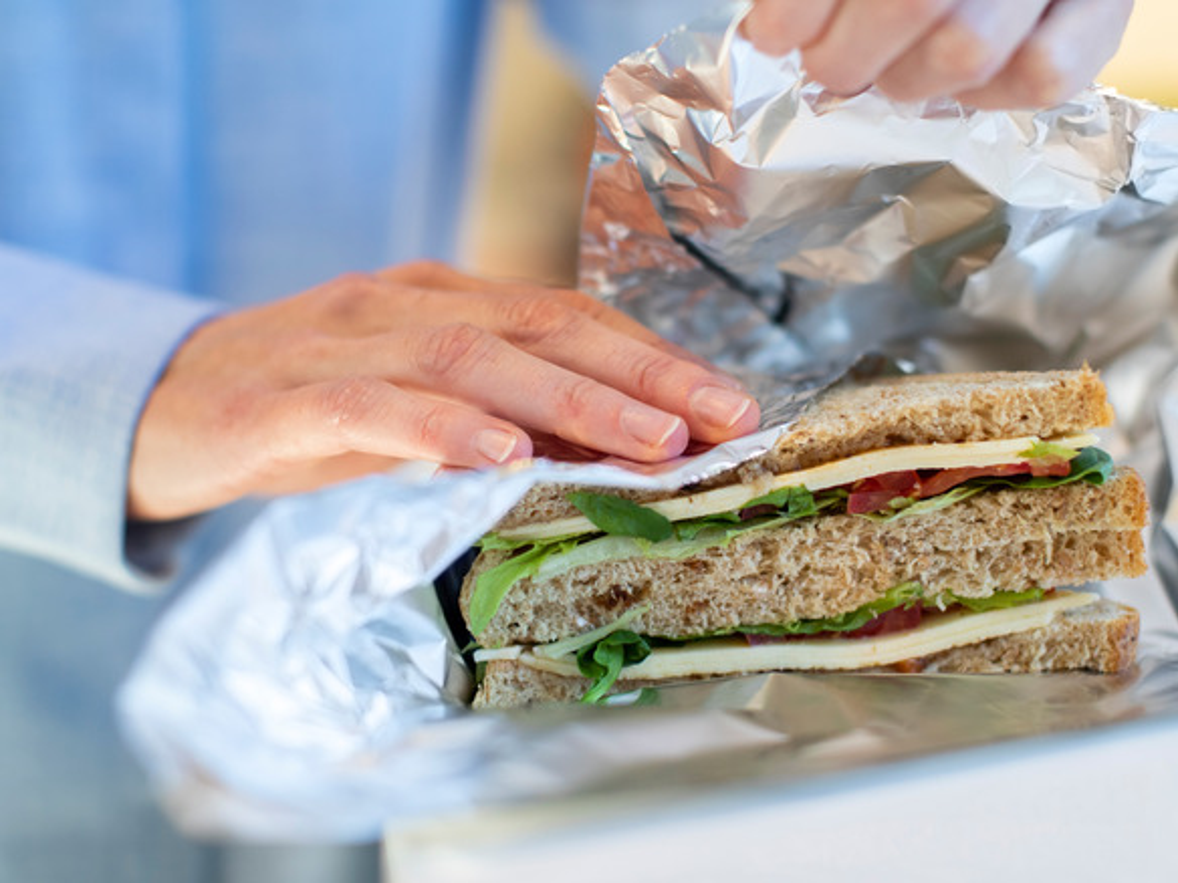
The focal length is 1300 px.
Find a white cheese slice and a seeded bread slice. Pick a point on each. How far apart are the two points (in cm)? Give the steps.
White cheese slice: pixel (819, 652), depth ≈ 23.7 cm
Seeded bread slice: pixel (838, 565), depth ≈ 23.5 cm
Difference in the image plane ≈ 1.6 cm
Depth difference = 23.7 - 23.5 = 0.2 cm
Distance = √(difference in the image plane² + depth difference²) = √(1.6² + 0.2²) = 1.6 cm
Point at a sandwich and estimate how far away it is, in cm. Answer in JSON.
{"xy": [832, 549], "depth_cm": 23.4}
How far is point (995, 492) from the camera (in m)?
0.242
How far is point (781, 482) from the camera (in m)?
0.230
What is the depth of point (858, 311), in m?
0.297
